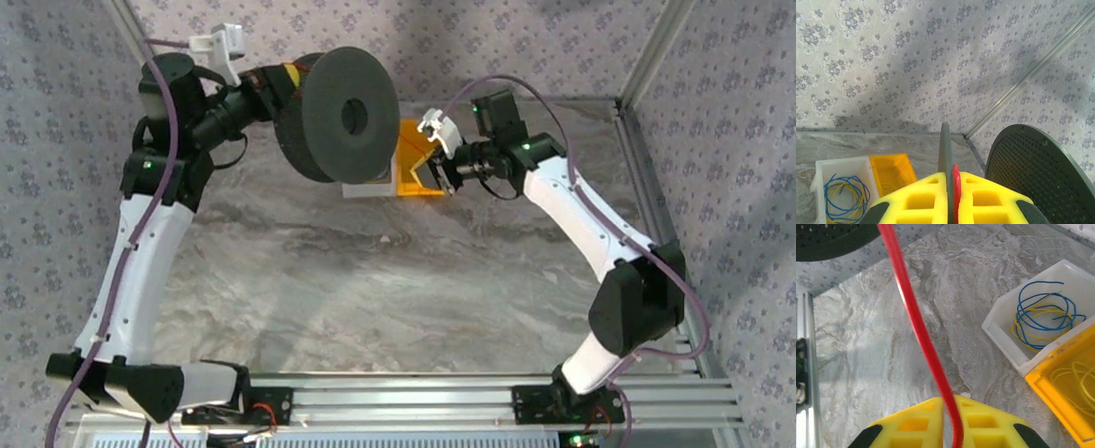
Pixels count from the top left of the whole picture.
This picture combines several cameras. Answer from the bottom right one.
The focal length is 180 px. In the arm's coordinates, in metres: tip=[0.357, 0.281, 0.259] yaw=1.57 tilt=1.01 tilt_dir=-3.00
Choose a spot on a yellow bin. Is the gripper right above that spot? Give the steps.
Yellow bin: pixel (1057, 397)
Where the gripper would land: (982, 433)
Error right in the picture ≈ 0.113 m
Error up in the picture ≈ 0.040 m
Picture right, in the arm's axes = (cos(yaw), sin(yaw)) = (cos(1.57), sin(1.57)) = (0.001, 1.000)
Picture up, in the arm's axes = (-sin(yaw), cos(yaw)) = (-1.000, 0.001)
Move = error right × picture right + error up × picture up = 0.113 × (0.001, 1.000) + 0.040 × (-1.000, 0.001) = (-0.040, 0.113) m
Target = tip + move = (0.357, 0.281) + (-0.040, 0.113) = (0.317, 0.394) m
Distance to move = √((-0.040)² + 0.113²) = 0.120 m
Lined up (within 0.02 m)? 0.120 ≥ 0.02, so no
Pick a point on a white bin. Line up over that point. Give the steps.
White bin: pixel (1001, 341)
Where the gripper would land: (982, 433)
Error right in the picture ≈ 0.054 m
Error up in the picture ≈ 0.141 m
Picture right, in the arm's axes = (cos(yaw), sin(yaw)) = (cos(1.57), sin(1.57)) = (0.001, 1.000)
Picture up, in the arm's axes = (-sin(yaw), cos(yaw)) = (-1.000, 0.001)
Move = error right × picture right + error up × picture up = 0.054 × (0.001, 1.000) + 0.141 × (-1.000, 0.001) = (-0.141, 0.054) m
Target = tip + move = (0.357, 0.281) + (-0.141, 0.054) = (0.216, 0.335) m
Distance to move = √((-0.141)² + 0.054²) = 0.151 m
Lined up before moving (within 0.02 m)? 0.151 ≥ 0.02, so no
